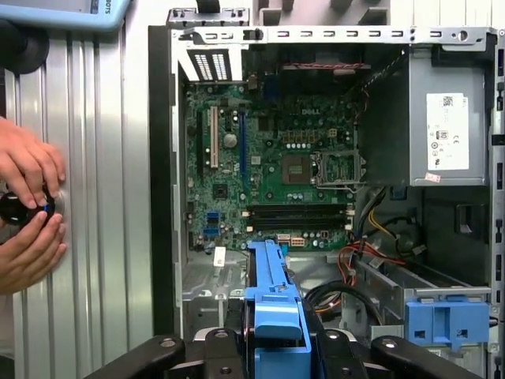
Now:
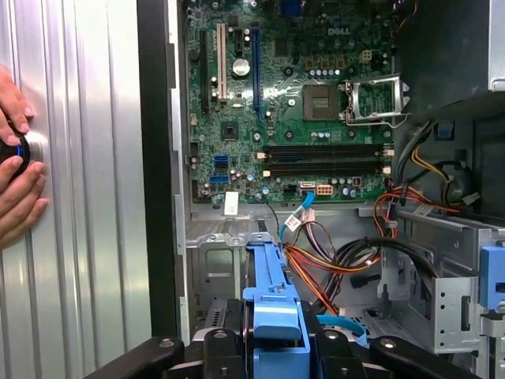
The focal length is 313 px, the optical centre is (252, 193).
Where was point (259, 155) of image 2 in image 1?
[244, 213]
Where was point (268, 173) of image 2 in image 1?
[251, 228]
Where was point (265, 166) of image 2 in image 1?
[249, 222]
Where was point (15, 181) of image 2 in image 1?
[42, 232]
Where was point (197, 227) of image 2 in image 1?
[192, 275]
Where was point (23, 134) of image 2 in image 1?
[49, 192]
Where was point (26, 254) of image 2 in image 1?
[47, 290]
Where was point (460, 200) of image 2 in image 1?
[410, 251]
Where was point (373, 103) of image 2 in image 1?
[339, 170]
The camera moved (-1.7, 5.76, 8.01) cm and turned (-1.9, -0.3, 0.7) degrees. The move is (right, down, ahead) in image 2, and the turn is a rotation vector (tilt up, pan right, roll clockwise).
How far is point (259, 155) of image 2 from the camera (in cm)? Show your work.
In image 1: (244, 213)
Lens distortion: small
Without the rotation = (244, 213) rotated by (1.9, 0.3, -0.7) degrees = (246, 203)
Disparity in y = 203 - 155 = 48 px
Pixels from centre = 203 - 193 = 10 px
Depth = (focal length * move down - pixels from centre * move ahead) / disparity = (313 * 5.76 - 10 * 8.01) / 48 = (1802.88 - 80.1) / 48 = 1722.78 / 48 = 35.9 cm
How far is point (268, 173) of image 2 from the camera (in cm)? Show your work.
In image 1: (251, 228)
Lens distortion: small
Without the rotation = (251, 228) rotated by (1.9, 0.3, -0.7) degrees = (253, 218)
Disparity in y = 218 - 173 = 45 px
Pixels from centre = 218 - 193 = 25 px
Depth = (focal length * move down - pixels from centre * move ahead) / disparity = (313 * 5.76 - 25 * 8.01) / 45 = (1802.88 - 200.25) / 45 = 1602.63 / 45 = 35.6 cm
